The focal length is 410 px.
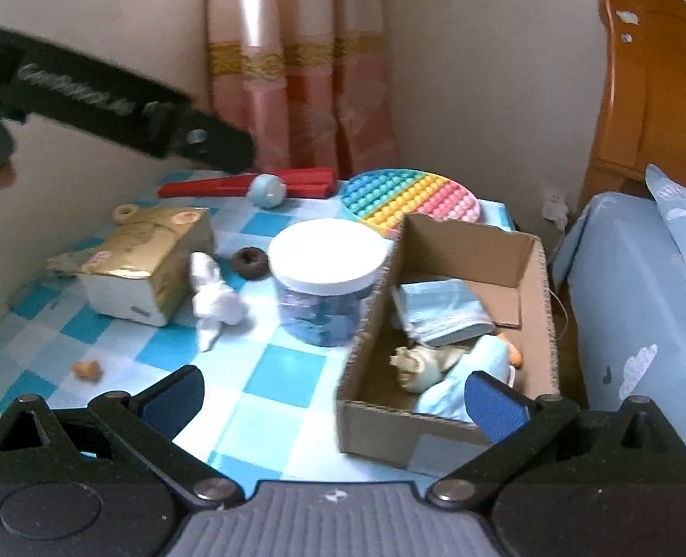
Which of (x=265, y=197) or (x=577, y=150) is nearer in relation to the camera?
(x=265, y=197)

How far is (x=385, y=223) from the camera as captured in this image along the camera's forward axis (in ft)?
1.603

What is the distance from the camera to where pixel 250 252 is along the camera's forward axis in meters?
0.433

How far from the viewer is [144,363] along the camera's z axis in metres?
0.316

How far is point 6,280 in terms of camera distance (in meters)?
0.351

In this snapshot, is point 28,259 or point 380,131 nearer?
point 28,259

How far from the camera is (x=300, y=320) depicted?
1.089 ft

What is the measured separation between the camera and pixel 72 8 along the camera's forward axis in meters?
0.337

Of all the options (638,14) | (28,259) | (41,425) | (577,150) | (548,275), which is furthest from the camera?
(548,275)

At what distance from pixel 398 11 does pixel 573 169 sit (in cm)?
70.6

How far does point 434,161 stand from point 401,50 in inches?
14.03

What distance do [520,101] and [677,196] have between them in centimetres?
52.3

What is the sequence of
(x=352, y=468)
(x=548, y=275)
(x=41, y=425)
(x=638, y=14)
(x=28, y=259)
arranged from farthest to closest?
1. (x=548, y=275)
2. (x=638, y=14)
3. (x=28, y=259)
4. (x=352, y=468)
5. (x=41, y=425)

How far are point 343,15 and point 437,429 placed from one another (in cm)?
82.2

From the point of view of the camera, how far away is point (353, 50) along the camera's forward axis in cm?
79.0

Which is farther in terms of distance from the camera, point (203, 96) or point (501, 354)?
point (203, 96)

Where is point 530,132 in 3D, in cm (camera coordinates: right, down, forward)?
(56.0, -43.4, 106.2)

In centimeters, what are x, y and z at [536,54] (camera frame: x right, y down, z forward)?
(54.6, -63.0, 92.3)

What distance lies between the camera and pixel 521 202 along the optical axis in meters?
1.199

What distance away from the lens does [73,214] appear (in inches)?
17.67

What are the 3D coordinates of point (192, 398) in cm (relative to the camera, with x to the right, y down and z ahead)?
(-5.0, 4.0, 12.5)

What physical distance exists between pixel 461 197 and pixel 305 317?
33.3 centimetres

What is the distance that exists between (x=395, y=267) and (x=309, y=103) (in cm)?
48.1
